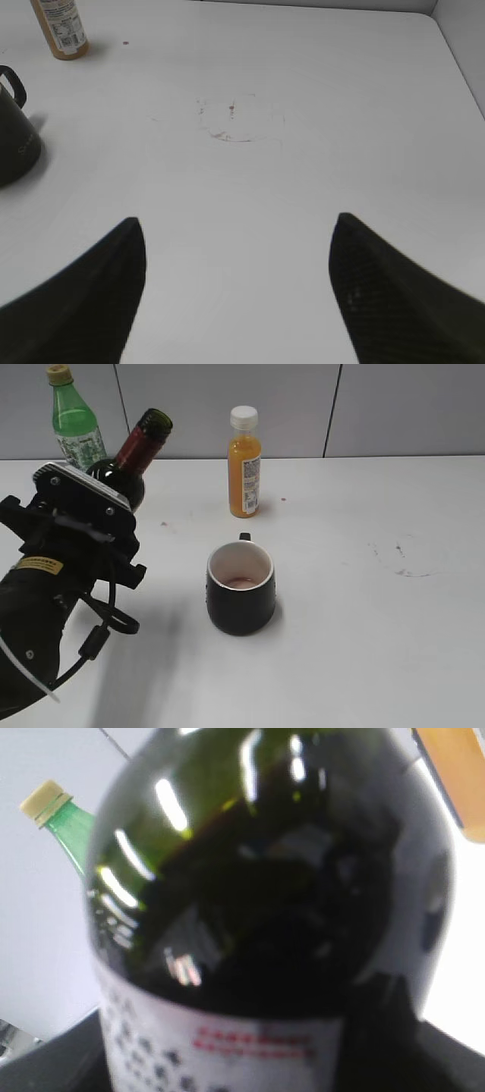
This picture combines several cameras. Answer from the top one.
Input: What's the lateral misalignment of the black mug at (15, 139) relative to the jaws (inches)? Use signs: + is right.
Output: -8.4
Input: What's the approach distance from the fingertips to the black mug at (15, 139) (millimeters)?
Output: 249
